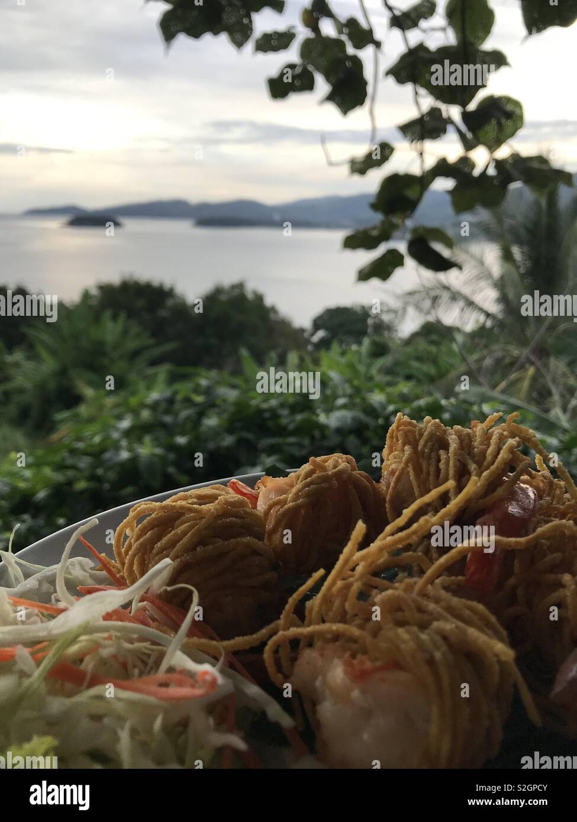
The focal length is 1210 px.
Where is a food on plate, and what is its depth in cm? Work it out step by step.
Location: (398, 672)
Opposite edges: (282, 623), (537, 722)
Size in the image = √((537 − 282)² + (722 − 623)²) = 274 px
Actual size ≈ 5.7 cm
Depth = focal length × actual size ÷ size in the image = 1210 × 5.7 ÷ 274 = 25.2 cm
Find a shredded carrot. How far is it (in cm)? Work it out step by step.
Location: (141, 684)
Opposite edges: (48, 674), (213, 689)
Size in the image = √((213 − 48)² + (689 − 674)²) = 166 px
Actual size ≈ 3.6 cm
Depth = focal length × actual size ÷ size in the image = 1210 × 3.6 ÷ 166 = 26.2 cm
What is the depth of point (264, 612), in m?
0.294
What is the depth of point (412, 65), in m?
0.269
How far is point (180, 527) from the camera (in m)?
0.297
